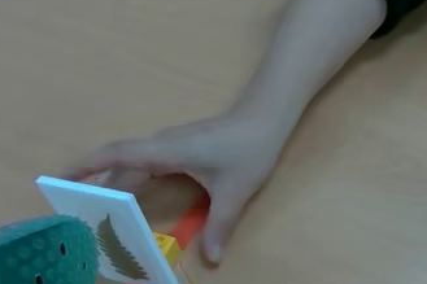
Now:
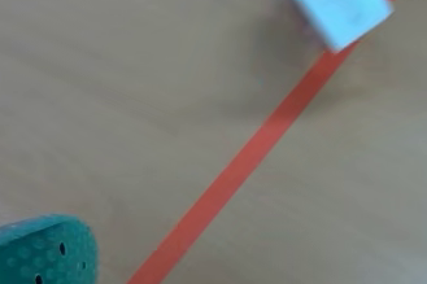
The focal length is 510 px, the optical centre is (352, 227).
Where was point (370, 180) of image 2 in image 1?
[299, 244]
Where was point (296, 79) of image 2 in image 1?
hidden
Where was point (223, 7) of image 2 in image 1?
[156, 83]
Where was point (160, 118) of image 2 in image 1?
hidden
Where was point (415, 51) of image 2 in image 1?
[338, 119]
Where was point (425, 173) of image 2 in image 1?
[349, 234]
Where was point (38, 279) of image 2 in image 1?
on the gripper
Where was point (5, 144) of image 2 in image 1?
out of view
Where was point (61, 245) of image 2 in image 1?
on the gripper
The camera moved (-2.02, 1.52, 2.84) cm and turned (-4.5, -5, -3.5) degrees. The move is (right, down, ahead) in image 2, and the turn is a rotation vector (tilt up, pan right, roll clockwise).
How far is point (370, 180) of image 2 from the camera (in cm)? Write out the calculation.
Same point in image 1: (299, 244)
Lens distortion: small
Without the rotation = (299, 244) rotated by (4.5, 5, 3.5) degrees = (344, 202)
Disparity in x = 344 − 370 = -26 px
Pixels from centre = 344 − 352 = -8 px
Depth = (focal length × move right − pixels from centre × move ahead) / disparity = (510 × (-2.02) − (-8) × 2.84) / (-26) = (-1030.2 − (-22.72)) / (-26) = -1007.48 / (-26) = 38.7 cm
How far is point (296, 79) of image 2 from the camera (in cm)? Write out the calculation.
Same point in image 1: hidden, so can't triangulate
Depth ≈ 43.1 cm
